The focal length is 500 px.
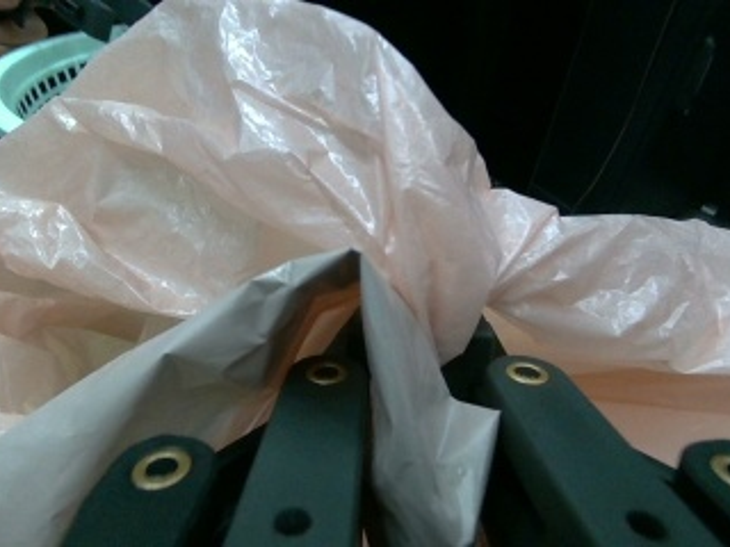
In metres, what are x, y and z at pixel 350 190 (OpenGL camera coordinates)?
(-0.003, 0.017, -0.099)

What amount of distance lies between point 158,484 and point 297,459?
0.052 ft

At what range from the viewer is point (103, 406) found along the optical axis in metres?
0.070

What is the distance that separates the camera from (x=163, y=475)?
0.191 ft

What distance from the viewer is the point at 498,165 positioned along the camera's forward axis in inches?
68.03

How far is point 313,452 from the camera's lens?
0.059 meters

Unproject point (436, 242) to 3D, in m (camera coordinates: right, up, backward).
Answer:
(0.013, 0.006, -0.092)

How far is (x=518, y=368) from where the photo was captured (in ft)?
0.255

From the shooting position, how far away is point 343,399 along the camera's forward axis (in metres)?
0.069

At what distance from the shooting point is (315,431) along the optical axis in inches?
2.46

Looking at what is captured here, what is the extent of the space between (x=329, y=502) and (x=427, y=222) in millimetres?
55

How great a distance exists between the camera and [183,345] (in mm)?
73

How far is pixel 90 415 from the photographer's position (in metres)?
0.070

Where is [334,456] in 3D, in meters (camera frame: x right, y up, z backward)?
(-0.004, -0.022, -0.058)
